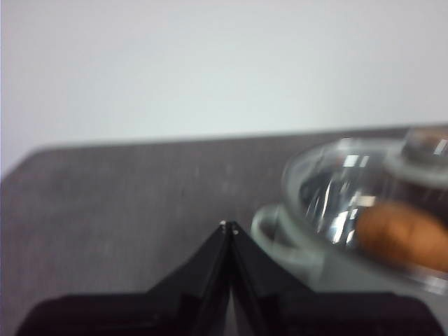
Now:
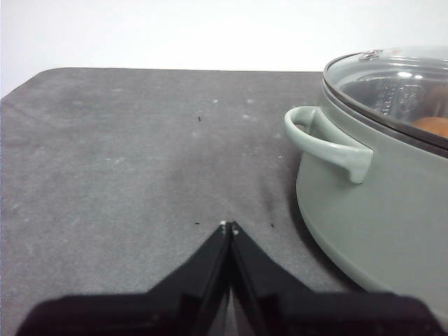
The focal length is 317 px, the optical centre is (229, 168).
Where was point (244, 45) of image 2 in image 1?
[221, 116]
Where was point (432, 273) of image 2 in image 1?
out of view
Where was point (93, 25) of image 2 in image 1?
[81, 107]
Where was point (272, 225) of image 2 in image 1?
hidden
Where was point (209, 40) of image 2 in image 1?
[189, 114]
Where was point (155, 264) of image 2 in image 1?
out of view
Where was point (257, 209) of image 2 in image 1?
hidden
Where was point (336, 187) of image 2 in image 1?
hidden
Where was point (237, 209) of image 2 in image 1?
hidden
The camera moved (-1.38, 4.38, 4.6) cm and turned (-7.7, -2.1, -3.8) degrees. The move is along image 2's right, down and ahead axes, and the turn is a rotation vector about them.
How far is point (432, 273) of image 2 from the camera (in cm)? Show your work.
Match in image 1: out of view, so can't triangulate
Depth by eye ≈ 18.6 cm
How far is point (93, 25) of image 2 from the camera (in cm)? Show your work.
Match in image 1: (81, 107)
Lens distortion: small
Without the rotation = (81, 107) rotated by (7.7, 2.1, 3.8) degrees = (96, 53)
Parallax in y = 53 - 25 = 28 px
Pixels from centre = 53 - 168 = -115 px
Depth = (focal length × move down - pixels from centre × move ahead) / parallax = (317 × 4.38 - (-115) × 4.6) / 28 = (1388.46 - (-529)) / 28 = 1917.46 / 28 = 68.5 cm
